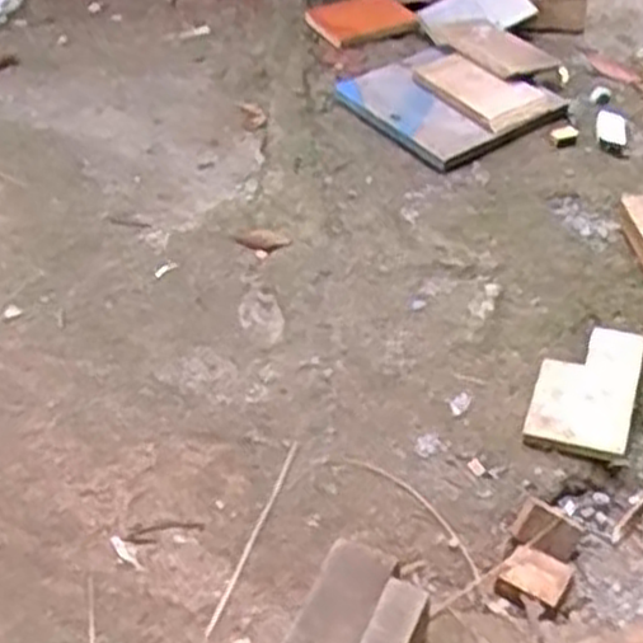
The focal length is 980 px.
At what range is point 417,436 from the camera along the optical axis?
3.378ft

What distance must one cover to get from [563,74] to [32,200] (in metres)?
0.835

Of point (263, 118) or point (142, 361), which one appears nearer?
point (142, 361)

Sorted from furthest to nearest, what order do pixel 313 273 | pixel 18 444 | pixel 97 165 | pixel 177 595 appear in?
1. pixel 97 165
2. pixel 313 273
3. pixel 18 444
4. pixel 177 595

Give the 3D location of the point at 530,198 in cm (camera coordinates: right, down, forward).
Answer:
(28.3, -16.6, 132.6)

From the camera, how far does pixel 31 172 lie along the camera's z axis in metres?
1.426

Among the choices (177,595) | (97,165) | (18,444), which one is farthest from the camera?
(97,165)

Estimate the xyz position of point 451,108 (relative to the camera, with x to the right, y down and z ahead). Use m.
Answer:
(0.191, -0.313, 1.433)

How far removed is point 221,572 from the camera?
926mm

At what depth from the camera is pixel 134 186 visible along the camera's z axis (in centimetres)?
140.5

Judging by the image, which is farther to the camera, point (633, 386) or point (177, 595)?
point (633, 386)

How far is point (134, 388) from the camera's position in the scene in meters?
1.095

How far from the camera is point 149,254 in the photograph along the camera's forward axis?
1266 millimetres

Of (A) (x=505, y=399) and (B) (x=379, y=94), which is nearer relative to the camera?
(A) (x=505, y=399)

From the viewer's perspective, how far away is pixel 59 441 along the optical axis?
104.7cm

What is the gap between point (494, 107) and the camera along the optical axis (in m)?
1.415

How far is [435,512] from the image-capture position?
964 mm

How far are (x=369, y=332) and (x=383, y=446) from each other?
17.4 centimetres

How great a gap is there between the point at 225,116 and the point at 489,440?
0.725m

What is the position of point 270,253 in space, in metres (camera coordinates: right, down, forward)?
(-0.066, -0.087, 1.248)

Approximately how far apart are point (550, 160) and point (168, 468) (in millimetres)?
713

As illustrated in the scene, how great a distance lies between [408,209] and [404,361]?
27.3 centimetres

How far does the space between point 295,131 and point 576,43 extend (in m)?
0.524
